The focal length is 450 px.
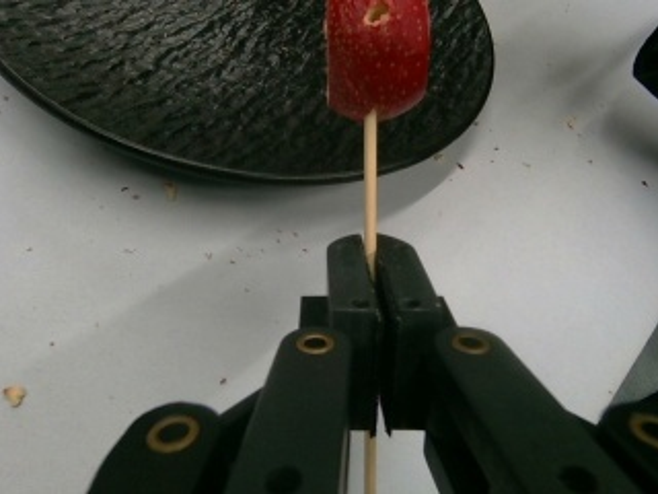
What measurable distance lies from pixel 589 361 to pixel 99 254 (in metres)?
0.164

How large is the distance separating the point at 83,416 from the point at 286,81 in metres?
0.131

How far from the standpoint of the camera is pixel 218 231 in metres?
0.144

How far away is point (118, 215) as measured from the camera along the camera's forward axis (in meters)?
0.137

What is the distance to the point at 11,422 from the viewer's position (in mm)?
105

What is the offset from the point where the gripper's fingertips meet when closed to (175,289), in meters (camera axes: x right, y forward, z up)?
(-0.053, 0.017, -0.005)

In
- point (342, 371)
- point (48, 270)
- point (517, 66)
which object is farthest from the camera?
point (517, 66)

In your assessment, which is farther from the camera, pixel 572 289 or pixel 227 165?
pixel 572 289

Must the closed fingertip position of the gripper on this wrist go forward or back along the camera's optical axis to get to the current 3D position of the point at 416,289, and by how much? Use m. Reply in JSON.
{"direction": "back", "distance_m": 0.032}

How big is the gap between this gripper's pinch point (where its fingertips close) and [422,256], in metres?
0.053

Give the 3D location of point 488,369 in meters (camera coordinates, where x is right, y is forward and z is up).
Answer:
(0.023, 0.065, -0.018)

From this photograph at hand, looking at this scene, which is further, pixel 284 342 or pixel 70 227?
pixel 70 227

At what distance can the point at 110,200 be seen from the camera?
13.9 centimetres

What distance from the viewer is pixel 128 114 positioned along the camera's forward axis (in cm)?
13.4

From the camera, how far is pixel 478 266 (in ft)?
0.537

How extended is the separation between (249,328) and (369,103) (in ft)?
0.238

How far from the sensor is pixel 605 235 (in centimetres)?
18.9

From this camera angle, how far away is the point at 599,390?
151 mm

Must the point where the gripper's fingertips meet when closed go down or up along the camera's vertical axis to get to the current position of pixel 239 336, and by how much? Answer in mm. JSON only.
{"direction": "down", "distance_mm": 18}

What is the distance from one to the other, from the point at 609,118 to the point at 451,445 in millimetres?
229

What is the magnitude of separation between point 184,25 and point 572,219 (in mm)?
176

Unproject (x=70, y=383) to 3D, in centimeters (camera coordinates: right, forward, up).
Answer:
(-6.6, 11.2, -3.5)

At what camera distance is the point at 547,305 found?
163 millimetres

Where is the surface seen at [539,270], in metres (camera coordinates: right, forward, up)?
(0.080, 0.170, -0.009)

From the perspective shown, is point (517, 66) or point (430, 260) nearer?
point (430, 260)

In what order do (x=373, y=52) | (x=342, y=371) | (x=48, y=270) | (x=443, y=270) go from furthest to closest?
(x=443, y=270) → (x=48, y=270) → (x=373, y=52) → (x=342, y=371)

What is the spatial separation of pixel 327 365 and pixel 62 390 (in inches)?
3.27
